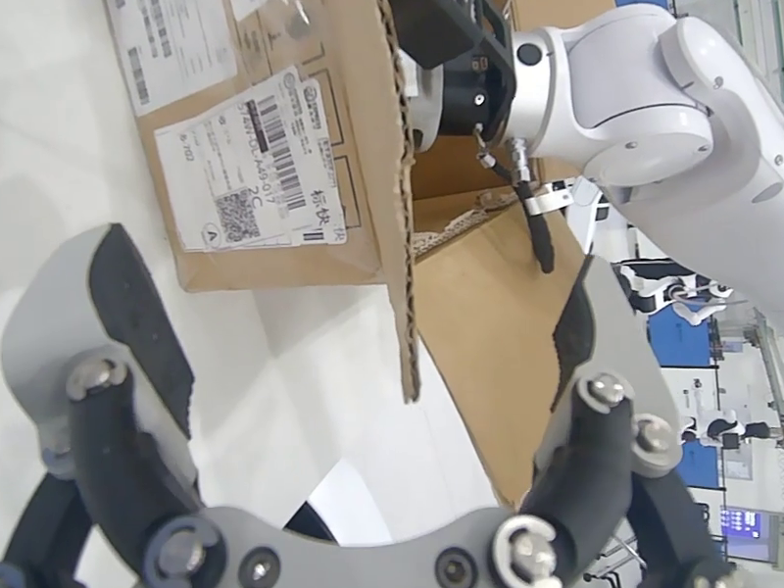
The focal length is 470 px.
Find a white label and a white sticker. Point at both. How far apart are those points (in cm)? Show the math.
White label: at (250, 171), depth ≈ 23.7 cm
White sticker: at (175, 45), depth ≈ 24.5 cm
Difference in the image plane ≈ 8.1 cm
Depth difference = 24.5 − 23.7 = 0.8 cm
Distance = √(difference in the image plane² + depth difference²) = √(8.1² + 0.8²) = 8.1 cm
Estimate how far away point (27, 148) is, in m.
0.238
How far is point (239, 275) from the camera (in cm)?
26.7
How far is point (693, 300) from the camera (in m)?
4.674
